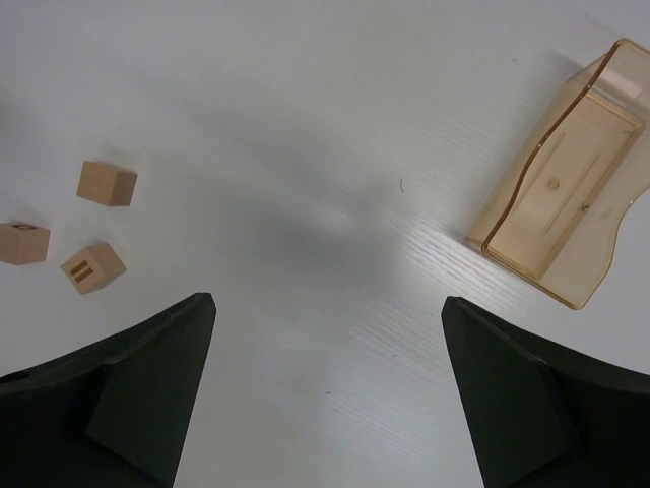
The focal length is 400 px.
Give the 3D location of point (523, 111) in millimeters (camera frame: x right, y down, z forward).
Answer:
(152, -109, 315)

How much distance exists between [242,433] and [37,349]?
0.209 meters

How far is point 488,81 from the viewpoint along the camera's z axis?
315 millimetres

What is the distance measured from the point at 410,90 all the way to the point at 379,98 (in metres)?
0.026

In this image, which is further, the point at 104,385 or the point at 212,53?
the point at 212,53

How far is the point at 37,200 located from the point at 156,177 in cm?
11.6

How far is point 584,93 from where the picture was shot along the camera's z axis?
0.257 m

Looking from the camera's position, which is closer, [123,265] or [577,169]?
[577,169]

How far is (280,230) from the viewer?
1.117ft

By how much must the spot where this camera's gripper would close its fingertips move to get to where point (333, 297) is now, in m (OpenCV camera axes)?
(0.004, 0.020, 0.194)

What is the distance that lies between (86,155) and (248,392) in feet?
0.834

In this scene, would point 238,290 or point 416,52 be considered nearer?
point 416,52

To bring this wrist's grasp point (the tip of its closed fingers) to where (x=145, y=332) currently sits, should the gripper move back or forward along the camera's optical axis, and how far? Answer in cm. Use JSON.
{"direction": "back", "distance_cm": 4.6}

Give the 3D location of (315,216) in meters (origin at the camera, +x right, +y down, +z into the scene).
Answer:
(-0.014, -0.028, 0.337)

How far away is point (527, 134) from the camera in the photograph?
31.7cm

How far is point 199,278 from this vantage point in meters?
0.351

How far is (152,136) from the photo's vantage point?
1.117 ft

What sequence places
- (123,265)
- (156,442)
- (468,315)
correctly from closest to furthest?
(156,442) → (468,315) → (123,265)

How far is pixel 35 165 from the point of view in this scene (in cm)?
35.2

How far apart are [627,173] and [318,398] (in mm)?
311

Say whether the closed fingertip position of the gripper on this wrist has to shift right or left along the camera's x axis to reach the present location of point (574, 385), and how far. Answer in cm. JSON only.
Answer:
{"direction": "right", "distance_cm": 4.5}

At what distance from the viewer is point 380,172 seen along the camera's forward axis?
0.329 meters

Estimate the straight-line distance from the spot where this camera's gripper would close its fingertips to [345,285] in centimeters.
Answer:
19.3

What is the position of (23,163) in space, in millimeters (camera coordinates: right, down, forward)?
(-276, -77, 353)

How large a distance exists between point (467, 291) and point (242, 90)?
0.251 meters

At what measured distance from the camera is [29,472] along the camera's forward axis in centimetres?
6.2

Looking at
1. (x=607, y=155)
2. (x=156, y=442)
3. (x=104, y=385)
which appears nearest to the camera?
(x=104, y=385)
